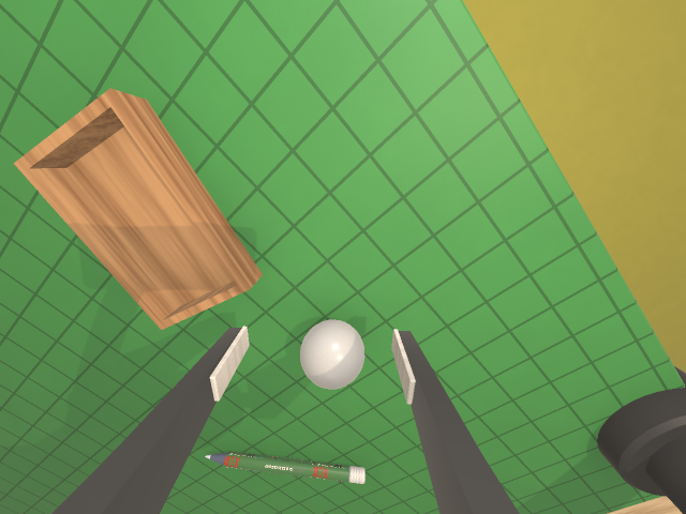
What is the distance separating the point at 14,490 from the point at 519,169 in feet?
1.85

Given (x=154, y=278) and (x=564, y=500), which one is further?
(x=564, y=500)

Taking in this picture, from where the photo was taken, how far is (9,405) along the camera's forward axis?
0.21m

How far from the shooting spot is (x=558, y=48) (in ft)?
2.62

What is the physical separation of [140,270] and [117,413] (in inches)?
6.31

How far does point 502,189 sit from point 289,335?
16.0 cm

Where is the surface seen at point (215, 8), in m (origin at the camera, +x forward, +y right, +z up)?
(0.110, -0.057, 0.113)

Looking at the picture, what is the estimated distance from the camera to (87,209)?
0.448ft

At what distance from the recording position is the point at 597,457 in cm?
20.0

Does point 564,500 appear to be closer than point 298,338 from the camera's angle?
No

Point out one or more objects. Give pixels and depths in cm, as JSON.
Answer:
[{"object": "tray", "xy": [140, 208], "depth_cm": 14.1}, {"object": "marker", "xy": [291, 467], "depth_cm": 21.2}, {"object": "ball", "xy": [332, 354], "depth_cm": 13.2}]

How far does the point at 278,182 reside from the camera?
0.14m

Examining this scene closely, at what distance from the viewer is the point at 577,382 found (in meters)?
0.17

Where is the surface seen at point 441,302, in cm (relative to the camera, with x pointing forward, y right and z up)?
(15.7, 6.3, -2.9)

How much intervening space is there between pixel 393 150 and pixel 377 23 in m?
0.05

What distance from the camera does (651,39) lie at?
30.60 inches

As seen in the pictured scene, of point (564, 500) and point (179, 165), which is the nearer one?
point (179, 165)

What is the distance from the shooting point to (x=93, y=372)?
0.640 ft
